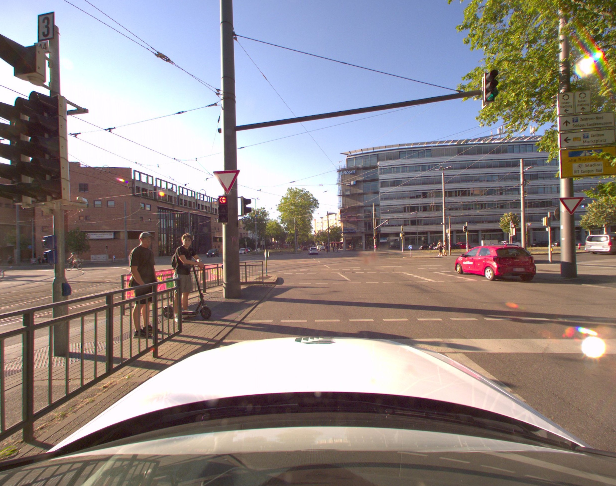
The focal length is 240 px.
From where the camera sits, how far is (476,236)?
5814 centimetres

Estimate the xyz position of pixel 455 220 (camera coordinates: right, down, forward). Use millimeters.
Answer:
(35159, -5412, 57182)

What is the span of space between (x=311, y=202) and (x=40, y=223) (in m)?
59.4

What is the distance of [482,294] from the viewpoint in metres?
7.30

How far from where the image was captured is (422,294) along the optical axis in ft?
24.2

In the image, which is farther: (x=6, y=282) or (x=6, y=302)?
(x=6, y=282)

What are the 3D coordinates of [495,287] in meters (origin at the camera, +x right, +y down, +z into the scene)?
(6.61, 1.54, 8.40)

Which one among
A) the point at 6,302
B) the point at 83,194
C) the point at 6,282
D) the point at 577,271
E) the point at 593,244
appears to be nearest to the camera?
the point at 6,302

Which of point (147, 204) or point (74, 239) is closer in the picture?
point (74, 239)

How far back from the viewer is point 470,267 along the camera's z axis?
1147 centimetres

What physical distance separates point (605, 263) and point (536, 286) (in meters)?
11.7

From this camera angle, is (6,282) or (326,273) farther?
(6,282)

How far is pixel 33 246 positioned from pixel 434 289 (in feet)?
225

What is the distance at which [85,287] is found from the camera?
37.8 feet

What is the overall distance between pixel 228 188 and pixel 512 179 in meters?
71.9

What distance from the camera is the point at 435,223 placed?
5779cm

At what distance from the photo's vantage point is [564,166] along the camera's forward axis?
995 cm

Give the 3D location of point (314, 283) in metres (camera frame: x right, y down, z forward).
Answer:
(0.30, 1.67, 9.98)

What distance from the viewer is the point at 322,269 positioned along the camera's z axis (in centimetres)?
1613

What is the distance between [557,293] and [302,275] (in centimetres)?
978

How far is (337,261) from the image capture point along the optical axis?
24709mm

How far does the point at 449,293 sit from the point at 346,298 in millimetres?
3358

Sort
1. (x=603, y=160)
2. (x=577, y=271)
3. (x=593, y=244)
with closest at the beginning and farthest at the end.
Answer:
(x=603, y=160) → (x=577, y=271) → (x=593, y=244)
